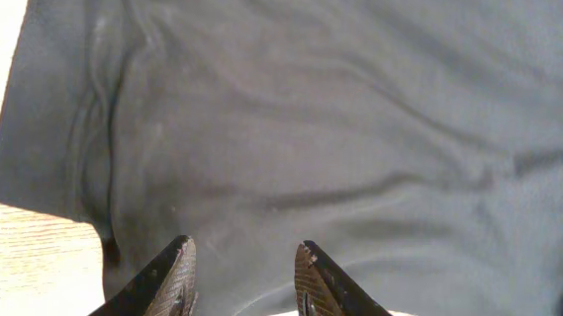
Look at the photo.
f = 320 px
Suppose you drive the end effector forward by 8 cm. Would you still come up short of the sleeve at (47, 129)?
yes
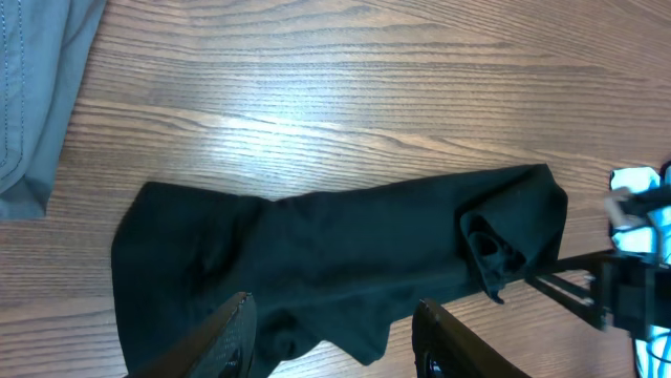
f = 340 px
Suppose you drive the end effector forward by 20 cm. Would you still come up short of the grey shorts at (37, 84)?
no
